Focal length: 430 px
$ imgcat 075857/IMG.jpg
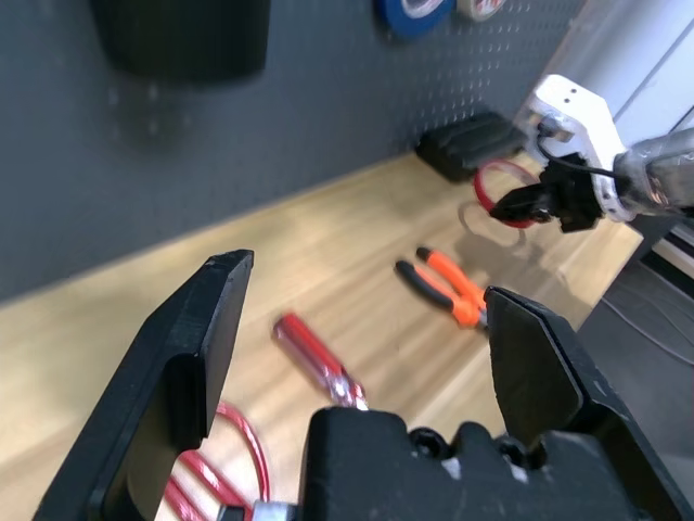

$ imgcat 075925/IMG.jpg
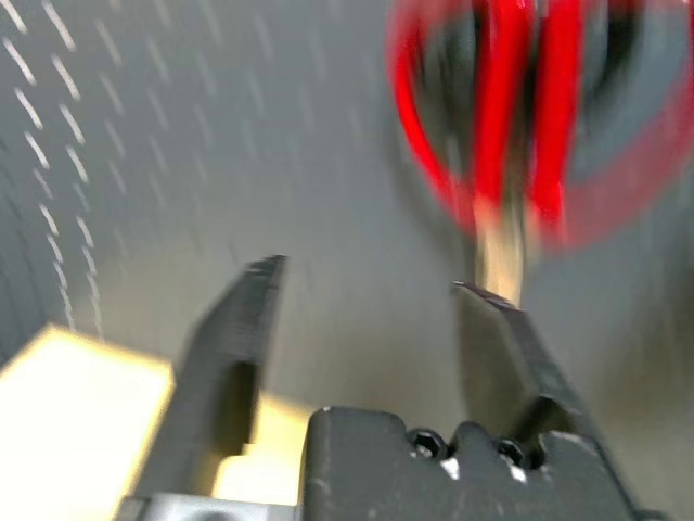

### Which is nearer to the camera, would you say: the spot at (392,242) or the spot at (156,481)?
The spot at (156,481)

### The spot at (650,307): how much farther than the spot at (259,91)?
4.4 cm

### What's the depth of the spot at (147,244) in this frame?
25.9 cm

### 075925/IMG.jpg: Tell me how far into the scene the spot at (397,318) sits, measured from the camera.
26.9 cm

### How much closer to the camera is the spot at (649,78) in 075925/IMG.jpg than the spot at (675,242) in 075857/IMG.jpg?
137.9 cm

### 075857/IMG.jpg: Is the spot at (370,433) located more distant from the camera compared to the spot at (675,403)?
No

